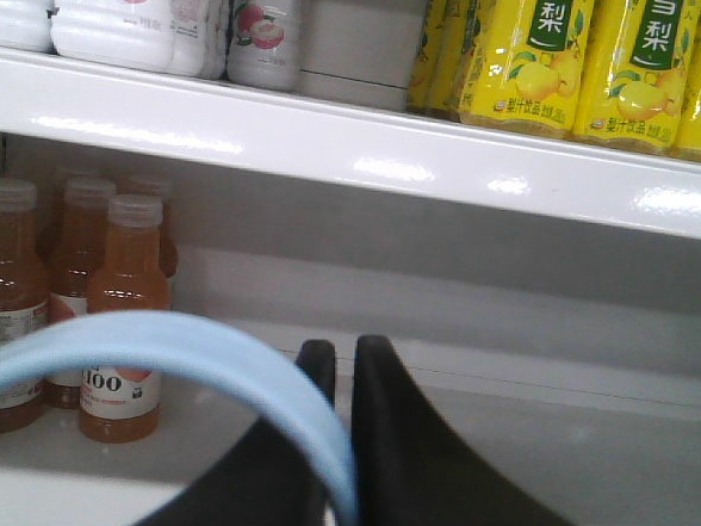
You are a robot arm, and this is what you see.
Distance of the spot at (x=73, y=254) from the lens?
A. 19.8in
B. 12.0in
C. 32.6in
A
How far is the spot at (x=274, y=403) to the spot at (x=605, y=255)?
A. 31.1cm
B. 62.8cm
B
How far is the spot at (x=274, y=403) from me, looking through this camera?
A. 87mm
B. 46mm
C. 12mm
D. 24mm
A
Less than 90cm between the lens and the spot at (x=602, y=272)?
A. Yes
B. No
A
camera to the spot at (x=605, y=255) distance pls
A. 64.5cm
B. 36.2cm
A
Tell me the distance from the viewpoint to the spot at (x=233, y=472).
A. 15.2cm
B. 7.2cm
B
